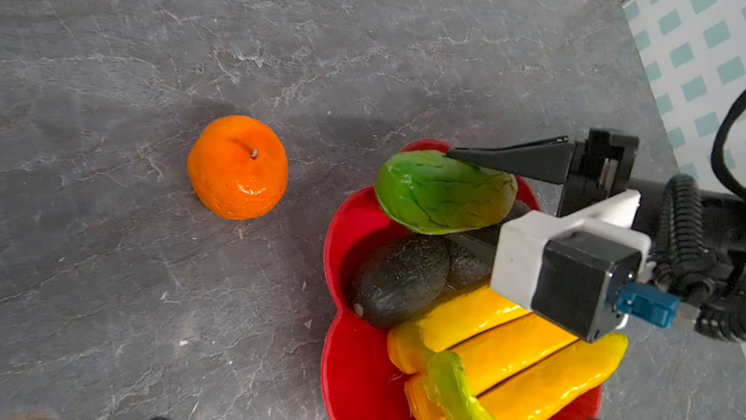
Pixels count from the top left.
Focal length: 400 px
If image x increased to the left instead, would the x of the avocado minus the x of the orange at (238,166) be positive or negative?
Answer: negative
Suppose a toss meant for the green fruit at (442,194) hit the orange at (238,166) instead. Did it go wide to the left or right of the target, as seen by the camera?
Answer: left
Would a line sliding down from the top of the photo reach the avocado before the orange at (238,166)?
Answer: no
